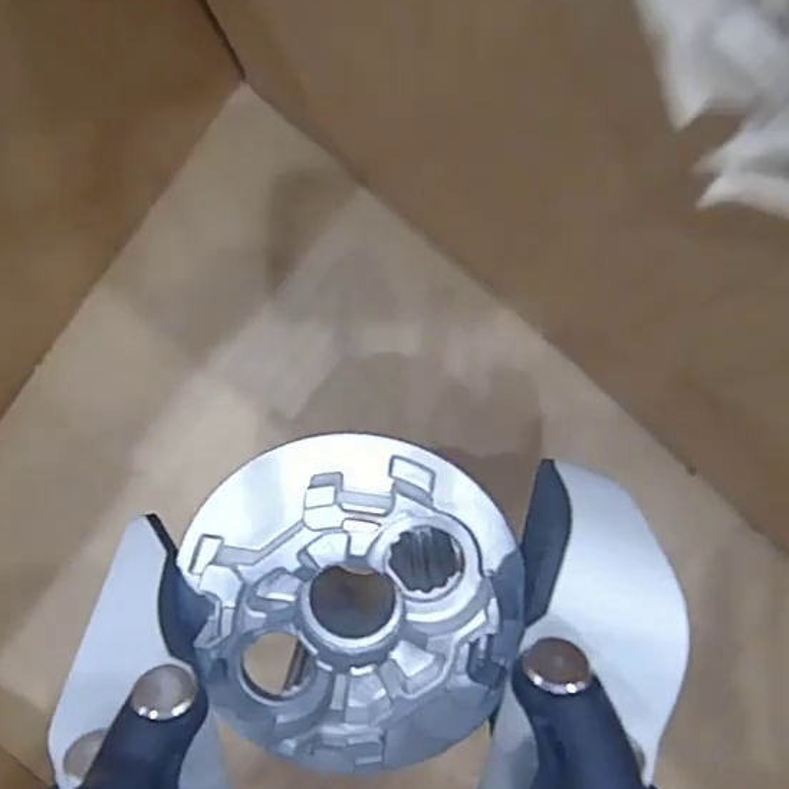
Input: For my lab report, what is the width of the round metal disc in cm?
Output: 4.8
Input: What is the depth value of the round metal disc in cm?
Output: 10.4
